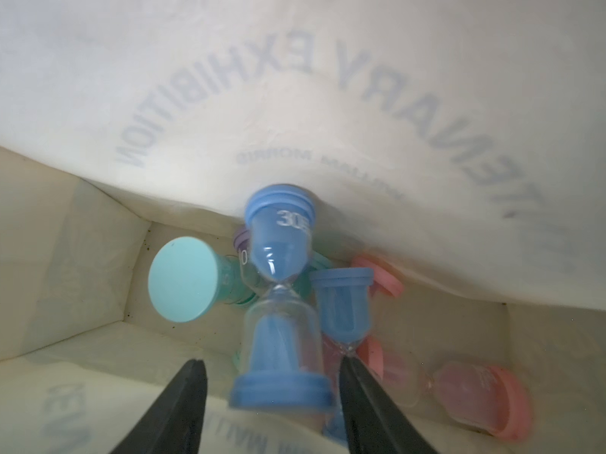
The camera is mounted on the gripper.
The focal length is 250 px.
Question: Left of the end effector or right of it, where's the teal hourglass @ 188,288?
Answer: Left.

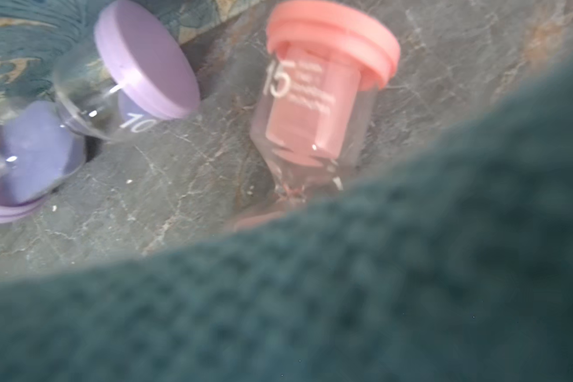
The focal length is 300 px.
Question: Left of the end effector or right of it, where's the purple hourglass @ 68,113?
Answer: Left.

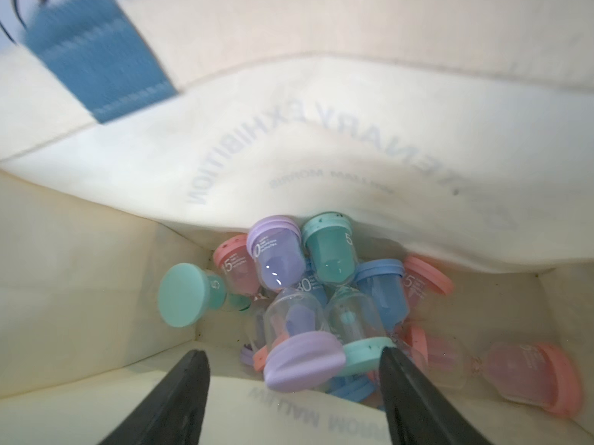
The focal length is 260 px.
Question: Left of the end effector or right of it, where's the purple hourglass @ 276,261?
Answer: Left.

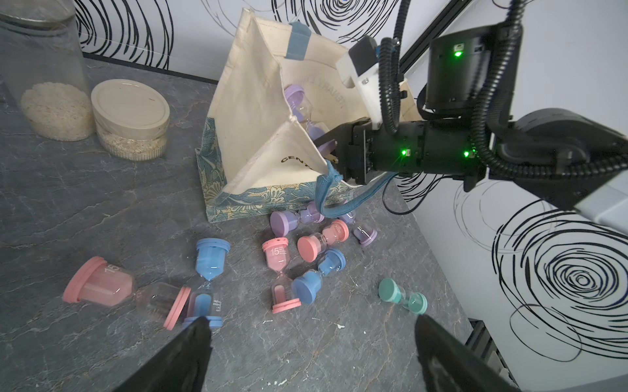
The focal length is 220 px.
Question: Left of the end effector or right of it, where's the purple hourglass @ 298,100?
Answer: Left.

